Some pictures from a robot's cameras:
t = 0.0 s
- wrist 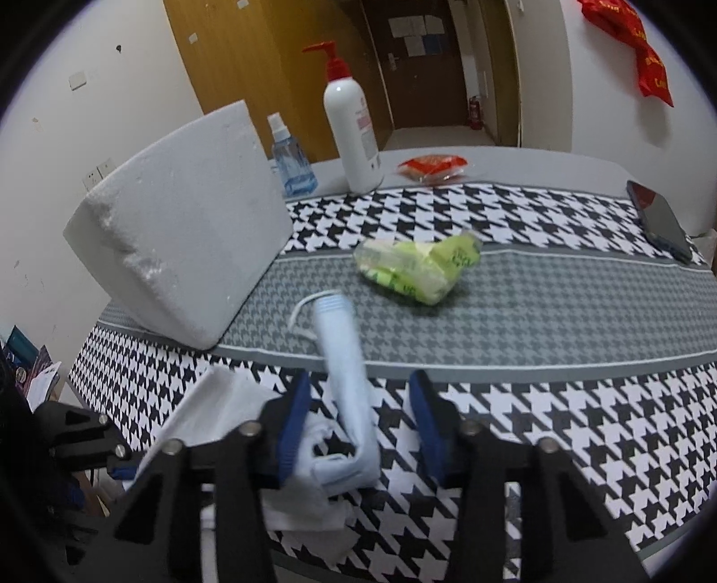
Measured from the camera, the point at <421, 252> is 168 mm away.
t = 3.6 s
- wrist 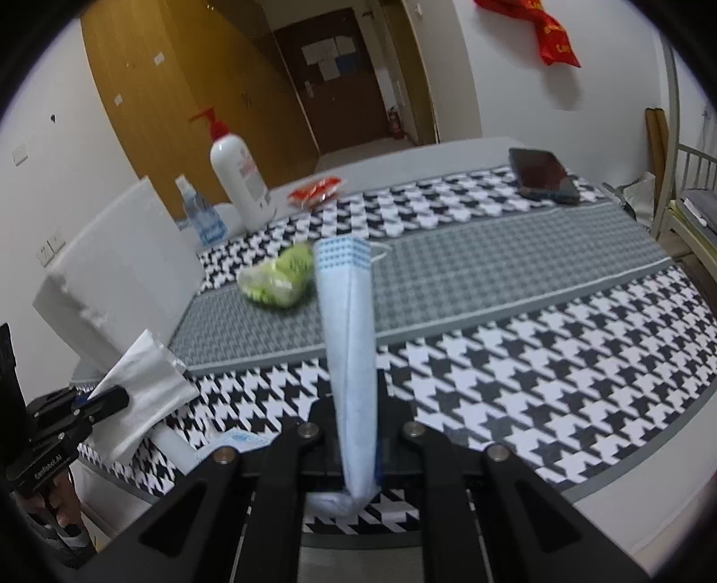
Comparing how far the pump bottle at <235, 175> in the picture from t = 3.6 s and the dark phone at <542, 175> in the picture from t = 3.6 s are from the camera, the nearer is the dark phone.
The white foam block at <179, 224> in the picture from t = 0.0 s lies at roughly 160 mm from the camera.
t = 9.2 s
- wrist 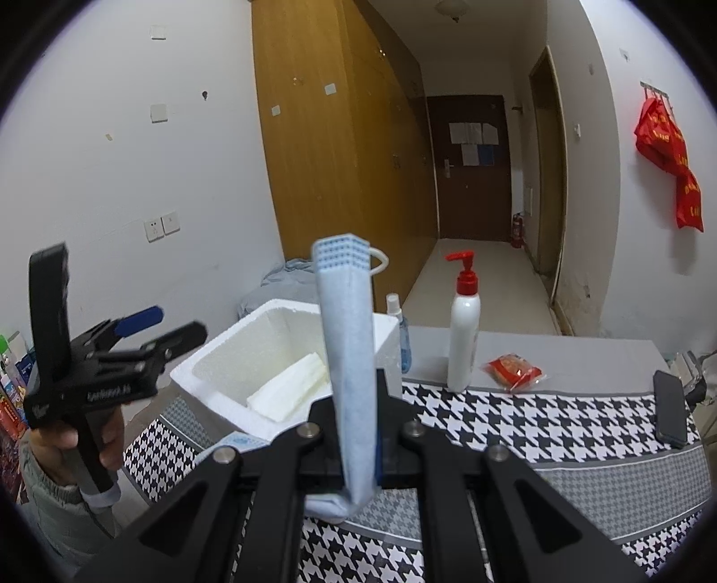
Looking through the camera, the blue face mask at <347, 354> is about 77 mm away.
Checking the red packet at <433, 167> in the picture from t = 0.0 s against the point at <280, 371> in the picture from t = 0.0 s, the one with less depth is the point at <280, 371> in the picture from t = 0.0 s.
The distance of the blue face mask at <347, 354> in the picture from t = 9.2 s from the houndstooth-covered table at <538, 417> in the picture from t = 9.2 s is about 359 mm.
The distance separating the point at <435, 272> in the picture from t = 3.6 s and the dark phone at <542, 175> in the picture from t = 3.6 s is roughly 217 mm.
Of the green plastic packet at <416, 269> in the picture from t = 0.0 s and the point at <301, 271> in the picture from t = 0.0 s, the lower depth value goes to the green plastic packet at <416, 269> in the picture from t = 0.0 s.
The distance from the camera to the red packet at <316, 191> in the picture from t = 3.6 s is 351 mm.
